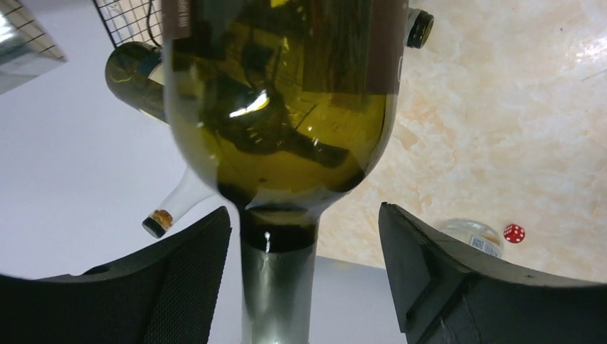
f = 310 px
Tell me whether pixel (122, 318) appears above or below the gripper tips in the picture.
In the picture, pixel (122, 318) is below the gripper tips.
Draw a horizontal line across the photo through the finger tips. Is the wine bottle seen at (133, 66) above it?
Yes.
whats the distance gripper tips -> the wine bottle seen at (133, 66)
It measures 277 mm.
